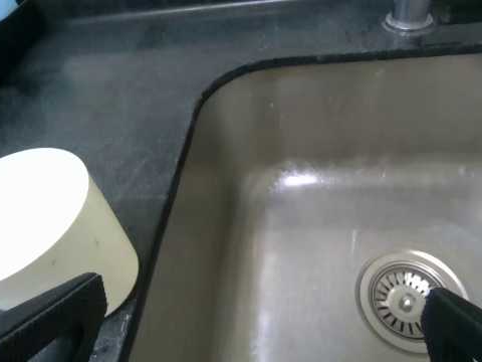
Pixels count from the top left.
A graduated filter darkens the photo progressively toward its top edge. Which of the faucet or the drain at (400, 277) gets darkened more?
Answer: the faucet
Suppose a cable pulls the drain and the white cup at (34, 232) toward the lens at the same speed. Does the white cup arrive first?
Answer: yes
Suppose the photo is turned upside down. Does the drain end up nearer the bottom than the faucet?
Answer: no
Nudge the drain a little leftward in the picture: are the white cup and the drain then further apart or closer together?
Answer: closer together
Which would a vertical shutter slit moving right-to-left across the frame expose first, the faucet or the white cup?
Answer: the faucet
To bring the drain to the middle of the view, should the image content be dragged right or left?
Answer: left
